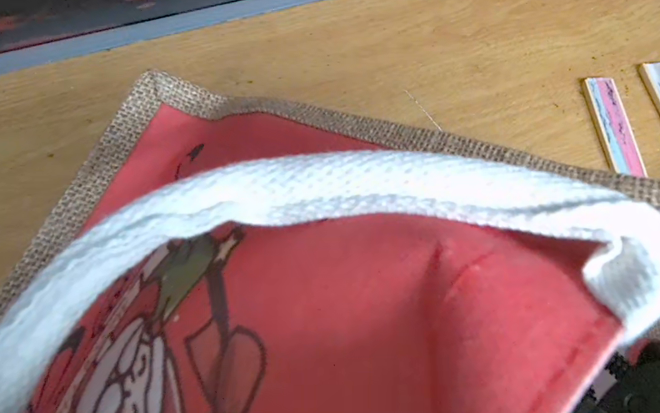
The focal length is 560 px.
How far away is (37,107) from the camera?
47.1cm

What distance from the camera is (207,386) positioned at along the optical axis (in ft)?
0.458

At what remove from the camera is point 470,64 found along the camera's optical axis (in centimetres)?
48.5

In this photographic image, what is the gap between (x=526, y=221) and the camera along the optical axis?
103 millimetres

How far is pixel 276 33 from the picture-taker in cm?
50.1

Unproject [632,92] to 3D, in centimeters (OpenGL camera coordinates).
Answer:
(28.1, 9.8, -47.0)

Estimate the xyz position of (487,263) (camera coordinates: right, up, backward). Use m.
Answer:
(0.031, -0.010, -0.104)

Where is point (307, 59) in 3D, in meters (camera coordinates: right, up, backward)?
(-0.014, 0.118, -0.489)

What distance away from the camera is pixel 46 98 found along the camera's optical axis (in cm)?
47.4

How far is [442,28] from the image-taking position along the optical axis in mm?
504

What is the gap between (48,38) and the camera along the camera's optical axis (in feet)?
1.665

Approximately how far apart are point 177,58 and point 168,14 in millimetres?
55

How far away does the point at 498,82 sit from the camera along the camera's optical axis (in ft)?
1.561
